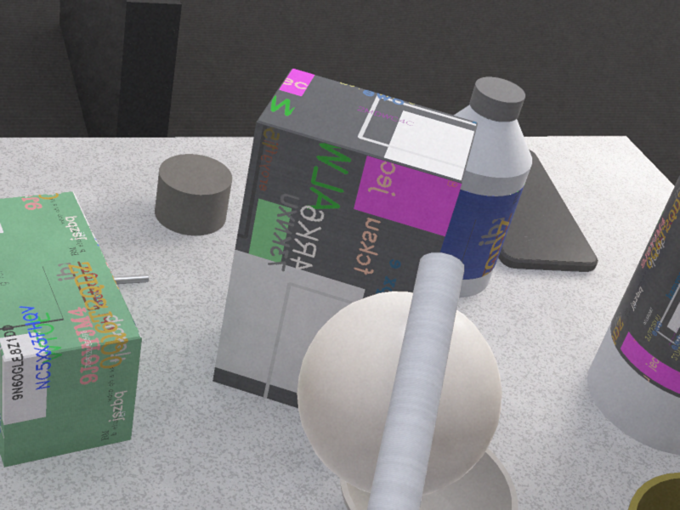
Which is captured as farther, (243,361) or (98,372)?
(243,361)

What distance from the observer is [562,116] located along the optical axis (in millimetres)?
2559

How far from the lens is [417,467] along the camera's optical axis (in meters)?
0.234

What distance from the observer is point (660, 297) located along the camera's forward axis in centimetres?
53.7

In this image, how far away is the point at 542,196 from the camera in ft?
2.476

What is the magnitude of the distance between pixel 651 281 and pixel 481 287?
5.34 inches

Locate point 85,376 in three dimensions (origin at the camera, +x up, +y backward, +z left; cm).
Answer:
(-5.5, -46.3, 11.6)

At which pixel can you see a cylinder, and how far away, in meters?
(193, 194), 0.628 meters

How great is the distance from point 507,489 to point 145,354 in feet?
0.674

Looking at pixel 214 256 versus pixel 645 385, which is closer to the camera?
pixel 645 385

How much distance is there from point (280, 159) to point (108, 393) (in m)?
0.136

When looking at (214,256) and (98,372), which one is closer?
(98,372)

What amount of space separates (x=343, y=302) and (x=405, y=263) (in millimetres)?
40

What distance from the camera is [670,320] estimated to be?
21.06 inches

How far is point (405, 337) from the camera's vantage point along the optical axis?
0.253m

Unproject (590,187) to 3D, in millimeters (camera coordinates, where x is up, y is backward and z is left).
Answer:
(53, -797, -196)

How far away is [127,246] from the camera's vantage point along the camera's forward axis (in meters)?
0.625

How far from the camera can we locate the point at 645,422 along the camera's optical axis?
0.568m
